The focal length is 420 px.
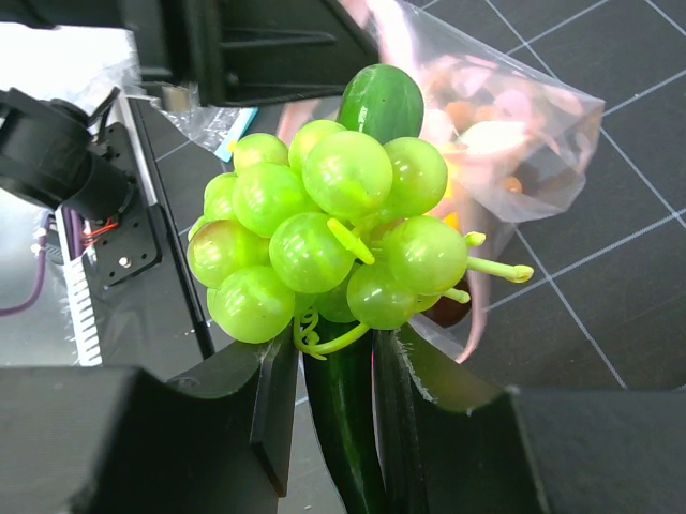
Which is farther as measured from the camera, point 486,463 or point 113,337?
point 113,337

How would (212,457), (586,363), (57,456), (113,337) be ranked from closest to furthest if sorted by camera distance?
(57,456) < (212,457) < (586,363) < (113,337)

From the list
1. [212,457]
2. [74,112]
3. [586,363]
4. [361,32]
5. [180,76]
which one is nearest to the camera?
[212,457]

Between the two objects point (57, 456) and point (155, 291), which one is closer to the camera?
point (57, 456)

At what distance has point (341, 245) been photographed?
95 millimetres

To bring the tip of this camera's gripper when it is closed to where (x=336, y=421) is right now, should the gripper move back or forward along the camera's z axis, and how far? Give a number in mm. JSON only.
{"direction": "back", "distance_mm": 34}

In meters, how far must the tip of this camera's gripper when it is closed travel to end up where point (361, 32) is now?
0.114

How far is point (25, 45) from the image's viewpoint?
0.572 m

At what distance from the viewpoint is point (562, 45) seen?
0.390 meters

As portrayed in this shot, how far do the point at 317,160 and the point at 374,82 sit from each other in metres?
0.040

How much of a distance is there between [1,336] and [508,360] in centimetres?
52.5

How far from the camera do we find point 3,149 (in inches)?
12.97

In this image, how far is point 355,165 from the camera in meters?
0.088

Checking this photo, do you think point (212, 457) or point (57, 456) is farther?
point (212, 457)

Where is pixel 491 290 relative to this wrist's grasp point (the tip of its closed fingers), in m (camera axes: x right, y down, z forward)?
(0.123, 0.010, 0.194)

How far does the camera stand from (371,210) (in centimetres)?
9.3

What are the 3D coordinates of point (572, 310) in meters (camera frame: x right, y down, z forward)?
(0.177, 0.042, 0.323)

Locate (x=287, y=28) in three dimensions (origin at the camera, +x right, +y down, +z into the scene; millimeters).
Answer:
(-22, -89, 162)

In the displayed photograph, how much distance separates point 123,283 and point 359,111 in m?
0.400

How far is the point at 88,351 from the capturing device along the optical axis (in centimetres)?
42.1

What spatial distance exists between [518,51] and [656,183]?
175 millimetres

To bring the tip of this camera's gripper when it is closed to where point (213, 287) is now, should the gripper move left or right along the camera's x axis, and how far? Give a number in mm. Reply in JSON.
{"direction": "left", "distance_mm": 30}

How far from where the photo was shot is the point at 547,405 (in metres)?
0.032

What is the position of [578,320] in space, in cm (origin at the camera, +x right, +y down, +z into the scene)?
(18.0, 4.9, 32.0)

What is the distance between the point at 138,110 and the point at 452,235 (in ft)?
1.696

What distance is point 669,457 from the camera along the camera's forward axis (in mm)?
30

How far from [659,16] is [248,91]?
40.9 cm
